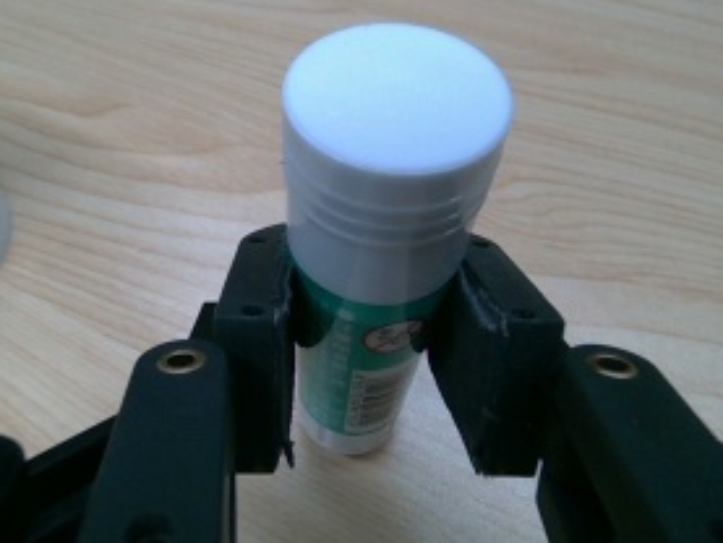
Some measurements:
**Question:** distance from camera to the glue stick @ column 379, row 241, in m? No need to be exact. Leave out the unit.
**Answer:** 0.07

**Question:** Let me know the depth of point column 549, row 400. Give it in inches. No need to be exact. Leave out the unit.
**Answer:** 3

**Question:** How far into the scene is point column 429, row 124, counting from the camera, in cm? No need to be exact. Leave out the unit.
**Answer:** 6

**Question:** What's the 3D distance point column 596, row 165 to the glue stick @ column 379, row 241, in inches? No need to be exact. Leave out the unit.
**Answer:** 6

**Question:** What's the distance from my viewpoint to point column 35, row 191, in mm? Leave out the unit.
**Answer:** 192

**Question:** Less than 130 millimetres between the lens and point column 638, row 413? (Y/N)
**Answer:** Y

